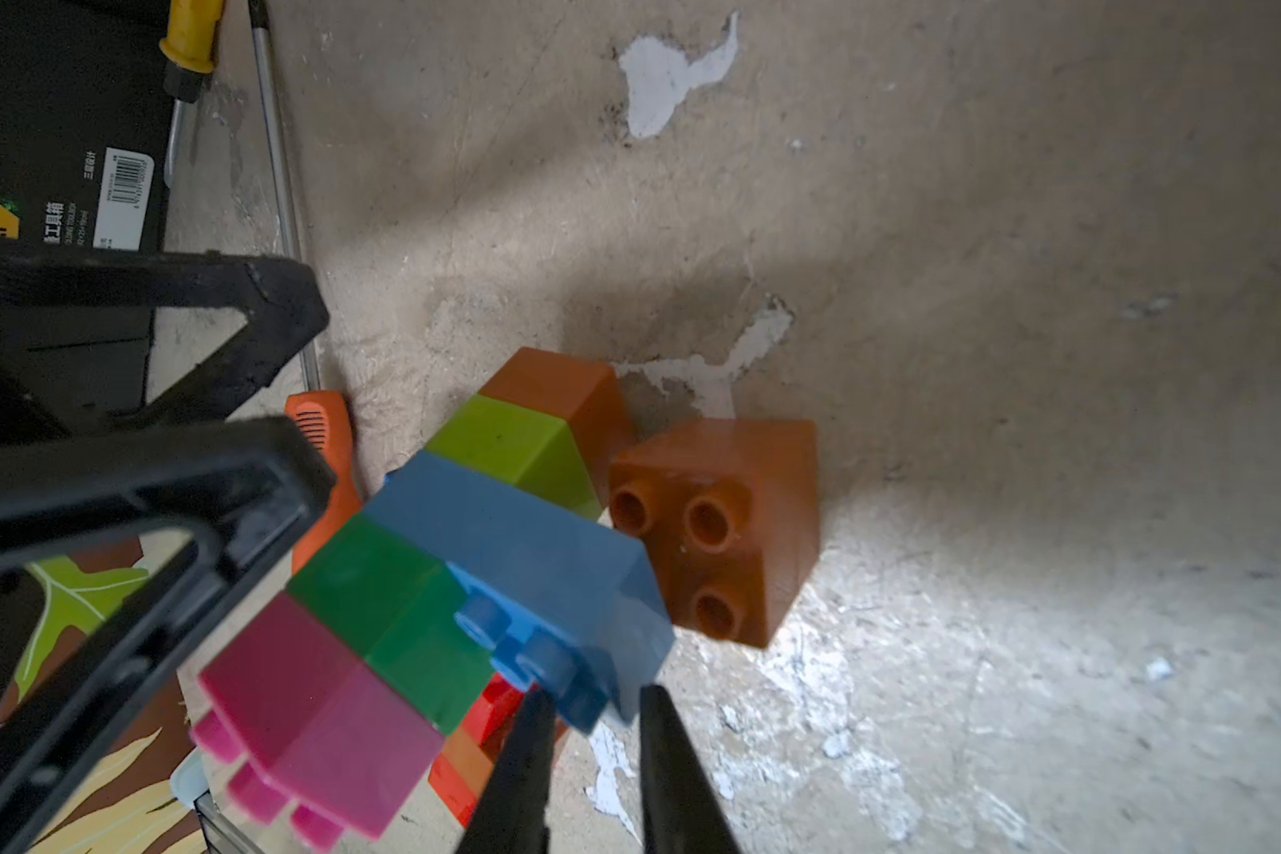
Q: If the pink brick at (x=337, y=741) shifted slightly right in the frame, would the horizontal distance between the pink brick at (x=337, y=741) and the orange-brown brick at (x=715, y=488) shrink?
Options: no | yes
A: yes
Q: To crop this photo so the pink brick at (x=337, y=741) stays in but the long blue brick at (x=565, y=604) is cut off, which side should I trim from, right or left?
Options: right | left
A: right
